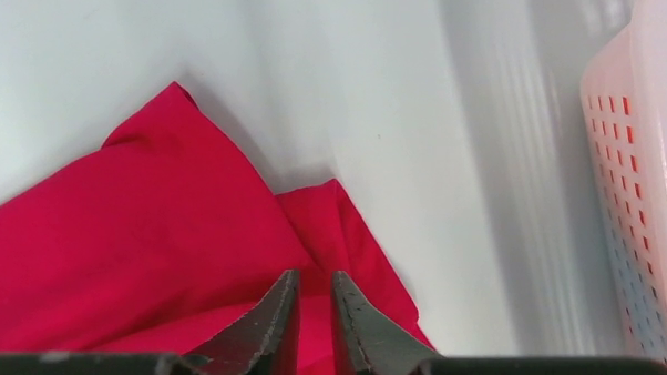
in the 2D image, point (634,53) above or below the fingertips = above
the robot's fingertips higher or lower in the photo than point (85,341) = higher
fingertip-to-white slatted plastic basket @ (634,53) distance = 110 millimetres
